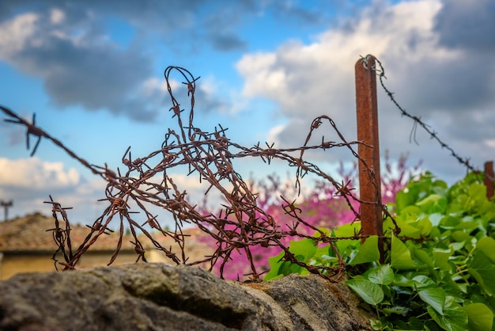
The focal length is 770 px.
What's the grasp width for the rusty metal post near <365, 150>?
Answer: 0.04m
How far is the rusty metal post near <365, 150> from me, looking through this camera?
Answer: 1.62m
